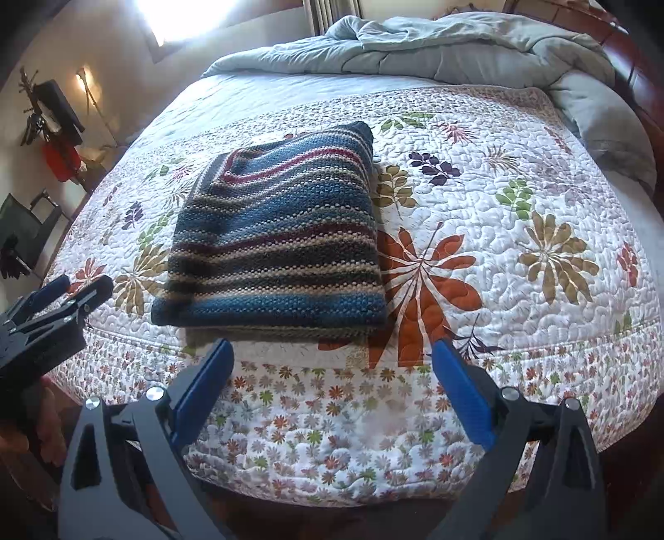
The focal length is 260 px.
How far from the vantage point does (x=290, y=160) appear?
0.276 meters

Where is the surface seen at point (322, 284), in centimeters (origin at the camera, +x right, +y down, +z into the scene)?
(-1.0, 0.9, 21.9)

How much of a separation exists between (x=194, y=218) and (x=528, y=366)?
1.280 feet

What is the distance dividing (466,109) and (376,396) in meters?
0.587

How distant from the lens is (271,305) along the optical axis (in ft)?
0.731

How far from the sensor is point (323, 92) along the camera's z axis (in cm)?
62.1

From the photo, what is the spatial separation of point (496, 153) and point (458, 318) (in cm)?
31.6

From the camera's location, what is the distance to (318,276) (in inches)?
8.63

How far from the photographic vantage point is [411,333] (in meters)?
0.232

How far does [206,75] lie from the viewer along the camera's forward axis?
1079mm

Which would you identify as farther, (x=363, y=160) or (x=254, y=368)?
(x=363, y=160)

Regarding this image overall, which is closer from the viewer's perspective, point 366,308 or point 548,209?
point 366,308

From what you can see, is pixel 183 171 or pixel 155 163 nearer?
pixel 183 171

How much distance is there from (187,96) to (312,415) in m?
1.503

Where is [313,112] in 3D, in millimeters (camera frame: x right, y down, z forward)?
(-50, -388, 528)

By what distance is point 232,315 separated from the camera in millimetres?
225

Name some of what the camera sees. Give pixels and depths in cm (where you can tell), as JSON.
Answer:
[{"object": "quilt", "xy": [518, 199], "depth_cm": 27.9}, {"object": "sweater", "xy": [278, 249], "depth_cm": 23.3}, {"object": "dark chair", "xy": [29, 232]}]

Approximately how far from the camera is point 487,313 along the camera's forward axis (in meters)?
0.222
